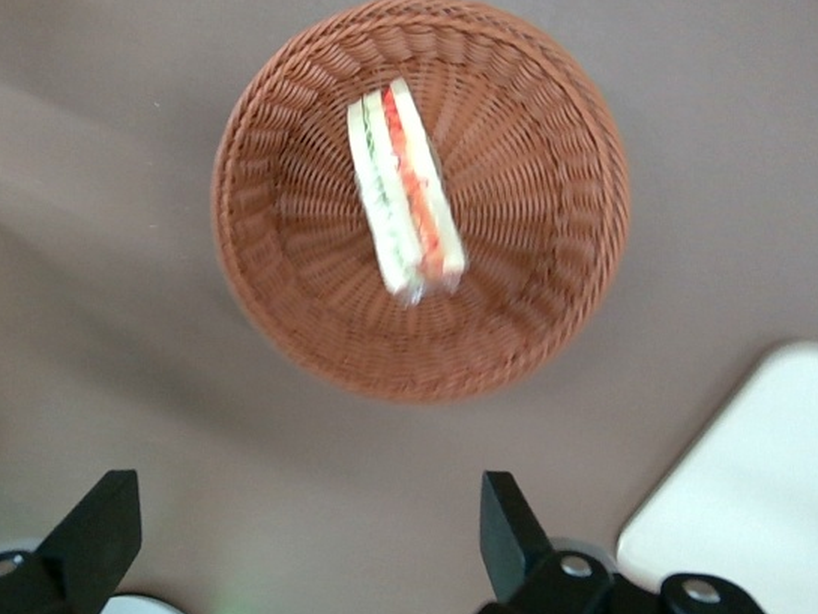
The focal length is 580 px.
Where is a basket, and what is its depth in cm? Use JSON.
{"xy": [279, 302], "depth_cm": 46.9}
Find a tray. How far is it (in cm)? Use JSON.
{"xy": [745, 511], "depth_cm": 53.0}
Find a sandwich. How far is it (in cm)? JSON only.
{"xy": [407, 192], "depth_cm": 36.6}
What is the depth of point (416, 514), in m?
0.570
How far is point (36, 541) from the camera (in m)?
0.632
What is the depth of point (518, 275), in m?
0.461
